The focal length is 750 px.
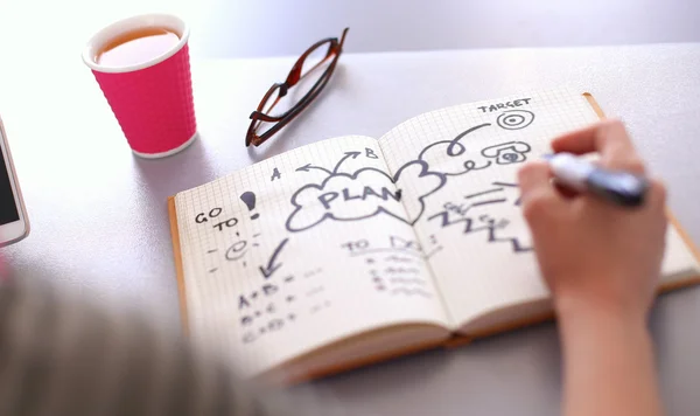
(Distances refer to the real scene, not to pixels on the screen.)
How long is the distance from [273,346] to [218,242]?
5.6 inches

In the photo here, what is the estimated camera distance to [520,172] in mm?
542

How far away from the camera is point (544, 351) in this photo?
0.54 metres

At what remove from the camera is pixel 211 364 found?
27cm

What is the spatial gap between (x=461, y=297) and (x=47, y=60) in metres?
0.65

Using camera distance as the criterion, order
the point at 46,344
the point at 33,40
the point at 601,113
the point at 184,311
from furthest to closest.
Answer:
1. the point at 33,40
2. the point at 601,113
3. the point at 184,311
4. the point at 46,344

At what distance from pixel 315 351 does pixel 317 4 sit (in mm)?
605

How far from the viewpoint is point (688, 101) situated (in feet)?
2.44

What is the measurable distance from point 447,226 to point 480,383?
0.13m

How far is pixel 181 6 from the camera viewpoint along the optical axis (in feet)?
3.39

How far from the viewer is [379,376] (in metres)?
0.54

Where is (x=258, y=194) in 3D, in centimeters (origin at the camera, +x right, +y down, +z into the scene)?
(-8, -1, 67)

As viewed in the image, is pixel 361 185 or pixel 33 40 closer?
pixel 361 185

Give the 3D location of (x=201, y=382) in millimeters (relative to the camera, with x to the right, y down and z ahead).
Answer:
(-53, 62, 267)

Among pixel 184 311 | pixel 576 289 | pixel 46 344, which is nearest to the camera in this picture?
pixel 46 344

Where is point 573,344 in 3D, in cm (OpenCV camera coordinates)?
(15, 9, 50)

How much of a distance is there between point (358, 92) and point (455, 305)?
348mm

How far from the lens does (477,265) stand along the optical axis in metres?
0.57

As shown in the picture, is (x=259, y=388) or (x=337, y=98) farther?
(x=337, y=98)

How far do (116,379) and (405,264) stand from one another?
1.10 feet

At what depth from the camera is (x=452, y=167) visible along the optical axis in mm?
662

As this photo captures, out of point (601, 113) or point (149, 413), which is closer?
point (149, 413)

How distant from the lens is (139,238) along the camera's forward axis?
2.25 feet
